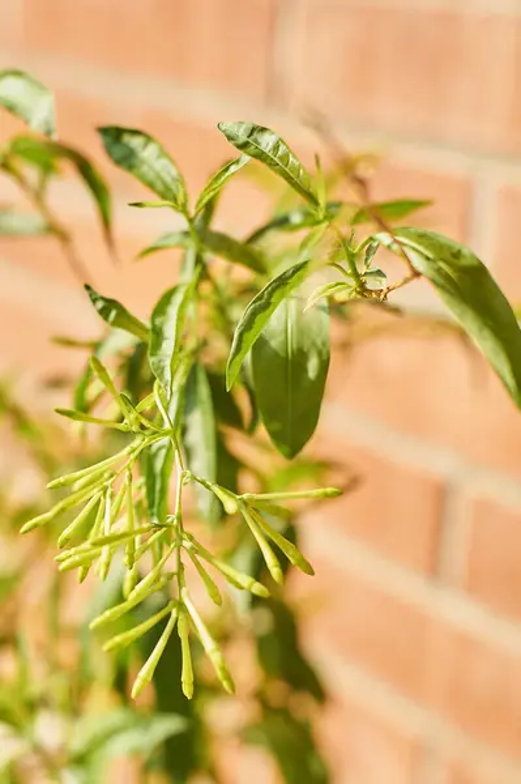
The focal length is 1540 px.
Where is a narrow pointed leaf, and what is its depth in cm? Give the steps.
Pixel: (291, 373)
Opposite edges: (285, 456), (298, 298)
Size in the image = √((298 - 285)² + (456 - 298)²) = 159 px
Actual size ≈ 3.7 cm
Depth = focal length × actual size / size in the image = 1540 × 3.7 / 159 = 35.8 cm
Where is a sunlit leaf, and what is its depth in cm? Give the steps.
Pixel: (201, 438)
Opposite edges: (195, 365), (210, 524)
Size in the image = √((210 - 195)² + (524 - 365)²) = 160 px
Actual size ≈ 4.0 cm
Depth = focal length × actual size / size in the image = 1540 × 4.0 / 160 = 38.5 cm
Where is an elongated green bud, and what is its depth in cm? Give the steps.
Pixel: (209, 646)
Opposite edges: (183, 589), (233, 693)
Size in the image = √((233 - 183)² + (693 - 589)²) = 115 px
Actual size ≈ 2.3 cm
Depth = focal length × actual size / size in the image = 1540 × 2.3 / 115 = 30.8 cm
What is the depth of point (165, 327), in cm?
35.5
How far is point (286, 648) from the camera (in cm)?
57.0
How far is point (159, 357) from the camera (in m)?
0.34
